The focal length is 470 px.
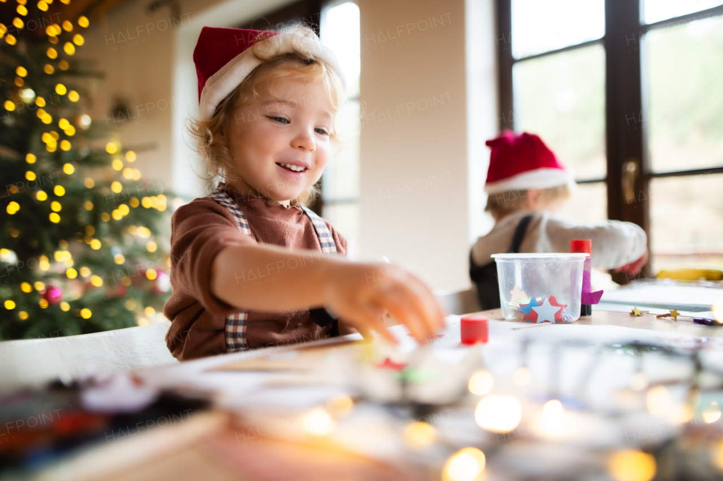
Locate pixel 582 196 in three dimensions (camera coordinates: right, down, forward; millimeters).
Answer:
(825, -166, 1768)

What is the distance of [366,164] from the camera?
2.17 meters

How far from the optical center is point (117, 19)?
3719 mm

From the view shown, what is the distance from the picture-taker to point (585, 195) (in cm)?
176

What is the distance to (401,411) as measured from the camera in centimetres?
30

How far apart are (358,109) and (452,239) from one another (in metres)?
0.84

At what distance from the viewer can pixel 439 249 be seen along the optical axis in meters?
1.91

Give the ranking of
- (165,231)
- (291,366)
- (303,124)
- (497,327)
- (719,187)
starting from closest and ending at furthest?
(291,366)
(497,327)
(303,124)
(719,187)
(165,231)

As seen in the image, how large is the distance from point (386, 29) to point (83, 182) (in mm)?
1490

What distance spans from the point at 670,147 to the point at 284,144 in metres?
1.43

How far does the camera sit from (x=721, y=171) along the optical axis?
149cm

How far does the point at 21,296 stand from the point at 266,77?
1.64 metres

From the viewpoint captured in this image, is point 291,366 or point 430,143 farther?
point 430,143

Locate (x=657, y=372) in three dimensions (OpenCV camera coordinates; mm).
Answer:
(238, 107, 381)

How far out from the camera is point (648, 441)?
0.82 ft

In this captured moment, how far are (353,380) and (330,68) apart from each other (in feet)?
2.15

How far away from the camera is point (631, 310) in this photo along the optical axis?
75 cm

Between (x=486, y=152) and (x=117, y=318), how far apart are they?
171cm

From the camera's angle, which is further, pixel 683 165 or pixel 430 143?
pixel 430 143

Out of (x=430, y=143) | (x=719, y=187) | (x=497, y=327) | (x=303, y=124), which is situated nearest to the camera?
(x=497, y=327)

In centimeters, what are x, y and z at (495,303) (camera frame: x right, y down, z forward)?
(34, 16, 121)

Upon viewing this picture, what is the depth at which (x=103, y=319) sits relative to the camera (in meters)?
2.00

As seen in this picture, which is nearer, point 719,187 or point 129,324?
point 719,187
